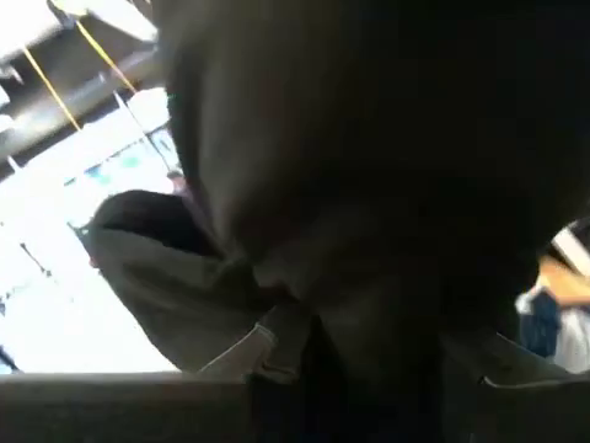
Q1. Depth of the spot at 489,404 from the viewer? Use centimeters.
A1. 5.4 cm, roughly.

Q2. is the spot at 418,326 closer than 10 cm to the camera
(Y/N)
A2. Y

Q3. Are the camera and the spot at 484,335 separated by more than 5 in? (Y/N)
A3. N

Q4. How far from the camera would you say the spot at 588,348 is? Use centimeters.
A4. Its depth is about 38.0 cm.

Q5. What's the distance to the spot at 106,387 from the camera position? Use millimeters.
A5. It's 36 mm away.

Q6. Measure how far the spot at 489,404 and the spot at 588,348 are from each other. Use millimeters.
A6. They're about 436 mm apart.

